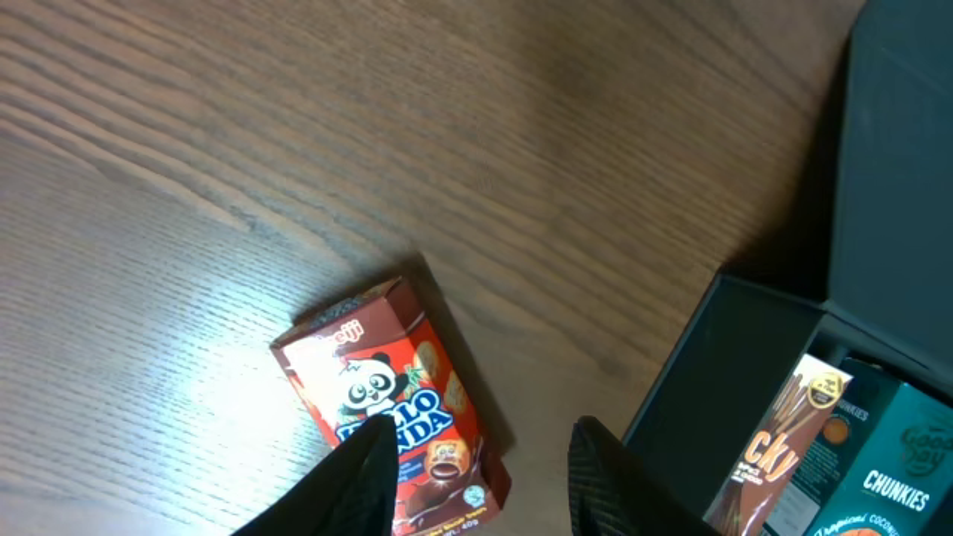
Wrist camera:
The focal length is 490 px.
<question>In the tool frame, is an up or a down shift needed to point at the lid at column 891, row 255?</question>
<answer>down</answer>
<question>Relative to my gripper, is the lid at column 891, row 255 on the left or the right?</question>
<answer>right</answer>
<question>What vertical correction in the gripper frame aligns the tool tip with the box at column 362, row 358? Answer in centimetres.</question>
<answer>7.3 down</answer>
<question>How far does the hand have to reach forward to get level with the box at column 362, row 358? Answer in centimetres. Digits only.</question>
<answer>12.5</answer>
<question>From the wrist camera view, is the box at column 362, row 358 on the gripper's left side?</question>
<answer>yes</answer>
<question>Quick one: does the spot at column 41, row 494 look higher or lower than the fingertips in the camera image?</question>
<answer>lower</answer>
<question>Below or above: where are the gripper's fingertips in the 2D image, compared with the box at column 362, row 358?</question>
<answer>below</answer>
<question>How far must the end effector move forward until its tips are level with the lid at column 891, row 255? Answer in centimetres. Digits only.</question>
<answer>15.6</answer>
